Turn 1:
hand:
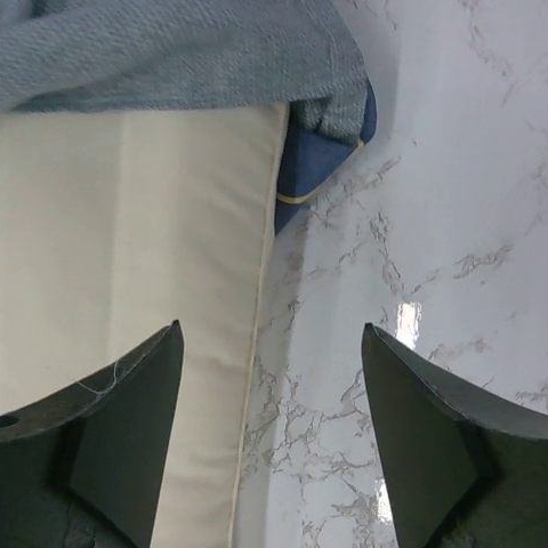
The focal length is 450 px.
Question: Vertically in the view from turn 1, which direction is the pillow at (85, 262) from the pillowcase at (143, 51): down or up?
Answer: Down

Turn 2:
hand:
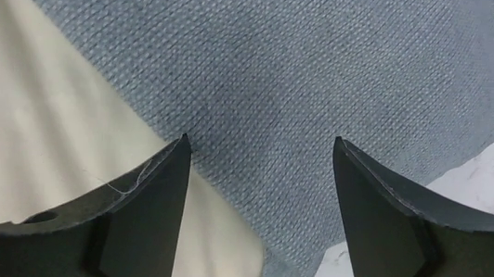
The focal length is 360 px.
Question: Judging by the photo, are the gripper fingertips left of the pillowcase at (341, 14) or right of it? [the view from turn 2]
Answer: Left

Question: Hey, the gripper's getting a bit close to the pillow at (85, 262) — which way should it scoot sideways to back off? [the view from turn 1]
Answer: Right

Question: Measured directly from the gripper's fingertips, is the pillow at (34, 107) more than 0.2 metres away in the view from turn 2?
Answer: No

